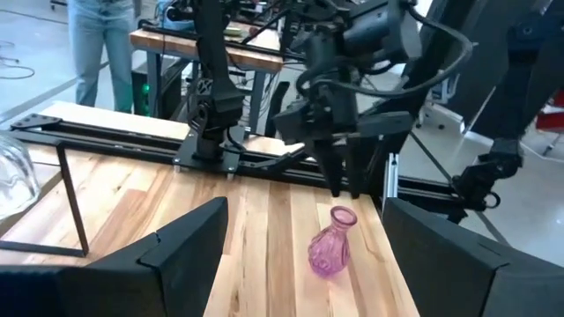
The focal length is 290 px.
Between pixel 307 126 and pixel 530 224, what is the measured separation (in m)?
2.748

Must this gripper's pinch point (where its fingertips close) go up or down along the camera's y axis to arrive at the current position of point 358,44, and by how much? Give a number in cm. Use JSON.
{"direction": "up", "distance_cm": 14.5}

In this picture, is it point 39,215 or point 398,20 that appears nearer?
point 398,20

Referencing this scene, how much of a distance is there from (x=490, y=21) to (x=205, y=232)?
420.4 cm

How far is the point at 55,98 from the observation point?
2.387 meters

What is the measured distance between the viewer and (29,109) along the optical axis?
2165 millimetres

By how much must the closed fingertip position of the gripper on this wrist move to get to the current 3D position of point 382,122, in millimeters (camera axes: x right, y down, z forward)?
(90, -58, 177)

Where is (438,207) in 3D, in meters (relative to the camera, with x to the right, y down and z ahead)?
(0.356, 0.107, 0.653)

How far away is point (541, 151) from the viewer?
3.586 metres

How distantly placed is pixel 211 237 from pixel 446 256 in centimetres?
6.5

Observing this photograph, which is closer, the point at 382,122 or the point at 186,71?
the point at 382,122

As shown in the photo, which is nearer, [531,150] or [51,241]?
[51,241]

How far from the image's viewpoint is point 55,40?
349.9 centimetres

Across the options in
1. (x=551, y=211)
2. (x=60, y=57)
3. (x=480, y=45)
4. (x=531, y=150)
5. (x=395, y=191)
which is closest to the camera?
(x=395, y=191)

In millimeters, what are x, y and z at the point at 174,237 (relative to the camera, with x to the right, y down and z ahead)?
(-28, 19, 72)

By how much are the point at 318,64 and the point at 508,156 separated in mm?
510

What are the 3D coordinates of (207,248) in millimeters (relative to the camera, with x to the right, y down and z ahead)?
(-23, 26, 85)

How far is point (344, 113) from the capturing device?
32.2 centimetres

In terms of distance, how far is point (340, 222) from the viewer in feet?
1.271

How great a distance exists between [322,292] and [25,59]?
384.7cm

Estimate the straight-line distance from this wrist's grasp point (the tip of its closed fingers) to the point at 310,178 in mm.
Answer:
513

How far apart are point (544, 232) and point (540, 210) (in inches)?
14.70

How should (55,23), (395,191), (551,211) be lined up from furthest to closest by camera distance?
(55,23) → (551,211) → (395,191)

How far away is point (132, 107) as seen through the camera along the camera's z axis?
203.5cm

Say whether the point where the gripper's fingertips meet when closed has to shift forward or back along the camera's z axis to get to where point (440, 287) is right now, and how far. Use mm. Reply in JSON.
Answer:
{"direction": "back", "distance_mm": 35}

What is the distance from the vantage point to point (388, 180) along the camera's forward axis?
0.579m

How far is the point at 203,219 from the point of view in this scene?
8.3cm
